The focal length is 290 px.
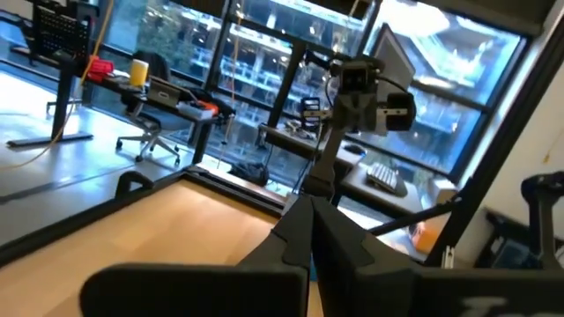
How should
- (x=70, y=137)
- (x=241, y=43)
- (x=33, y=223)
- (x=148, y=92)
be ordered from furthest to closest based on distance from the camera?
(x=241, y=43)
(x=70, y=137)
(x=148, y=92)
(x=33, y=223)

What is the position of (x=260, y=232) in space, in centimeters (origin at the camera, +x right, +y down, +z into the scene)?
(-5.9, 17.3, 68.8)

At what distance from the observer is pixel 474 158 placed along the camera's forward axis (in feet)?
10.497

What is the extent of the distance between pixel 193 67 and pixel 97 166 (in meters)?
1.757

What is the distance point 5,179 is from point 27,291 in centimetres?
219.4

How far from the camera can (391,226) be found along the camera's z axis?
74.9 cm

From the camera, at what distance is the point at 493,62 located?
123.37 inches

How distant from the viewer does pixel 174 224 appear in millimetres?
593

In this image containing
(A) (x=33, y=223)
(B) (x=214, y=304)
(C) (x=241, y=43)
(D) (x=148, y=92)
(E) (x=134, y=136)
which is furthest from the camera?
(C) (x=241, y=43)

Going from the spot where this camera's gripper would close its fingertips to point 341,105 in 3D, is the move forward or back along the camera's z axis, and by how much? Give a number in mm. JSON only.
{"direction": "forward", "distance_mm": 379}

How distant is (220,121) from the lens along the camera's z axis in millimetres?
2352

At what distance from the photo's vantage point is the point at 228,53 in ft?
11.590

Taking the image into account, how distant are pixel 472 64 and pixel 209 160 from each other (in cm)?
317.7

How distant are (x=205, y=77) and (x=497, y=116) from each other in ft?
11.199

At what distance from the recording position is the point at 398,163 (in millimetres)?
3491

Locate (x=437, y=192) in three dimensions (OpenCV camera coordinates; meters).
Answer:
(1.713, 0.349, 3.175)

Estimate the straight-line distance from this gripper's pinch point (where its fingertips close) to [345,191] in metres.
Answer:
1.066

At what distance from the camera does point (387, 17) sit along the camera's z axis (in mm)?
3204

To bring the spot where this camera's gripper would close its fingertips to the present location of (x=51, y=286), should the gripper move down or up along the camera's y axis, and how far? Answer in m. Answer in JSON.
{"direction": "down", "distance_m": 0.143}

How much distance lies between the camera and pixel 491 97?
3.189 metres

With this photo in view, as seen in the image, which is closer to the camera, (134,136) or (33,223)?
(33,223)

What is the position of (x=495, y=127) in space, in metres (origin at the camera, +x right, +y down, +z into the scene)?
(2.264, -0.365, 3.027)

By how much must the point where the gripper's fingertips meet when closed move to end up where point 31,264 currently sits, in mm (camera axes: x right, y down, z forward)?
(-353, 121, 273)

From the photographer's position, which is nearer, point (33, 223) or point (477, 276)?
point (477, 276)

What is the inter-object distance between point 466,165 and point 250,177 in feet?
8.184

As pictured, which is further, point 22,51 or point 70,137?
point 70,137

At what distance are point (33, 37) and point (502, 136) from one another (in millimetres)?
2736
